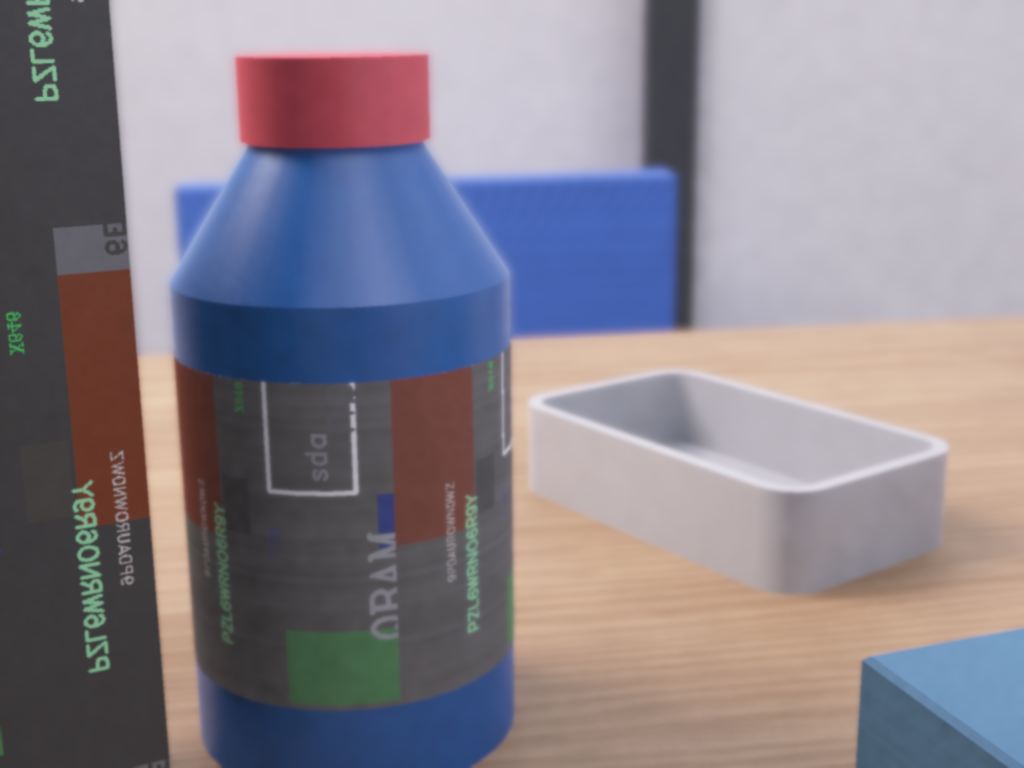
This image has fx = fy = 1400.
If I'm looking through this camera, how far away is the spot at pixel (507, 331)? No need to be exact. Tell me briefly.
It's about 22 centimetres away.
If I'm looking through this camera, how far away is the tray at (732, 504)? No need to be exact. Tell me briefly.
It's about 30 centimetres away.
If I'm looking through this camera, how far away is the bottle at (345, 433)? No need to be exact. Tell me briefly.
It's about 20 centimetres away.
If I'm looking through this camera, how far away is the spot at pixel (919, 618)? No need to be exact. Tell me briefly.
It's about 28 centimetres away.
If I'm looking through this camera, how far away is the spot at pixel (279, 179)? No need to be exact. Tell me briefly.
It's about 21 centimetres away.
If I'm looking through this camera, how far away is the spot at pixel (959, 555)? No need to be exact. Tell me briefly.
It's about 31 centimetres away.
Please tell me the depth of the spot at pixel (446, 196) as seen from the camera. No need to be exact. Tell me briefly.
Around 22 centimetres.
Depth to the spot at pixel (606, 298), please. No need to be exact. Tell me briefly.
The depth is 199 centimetres.
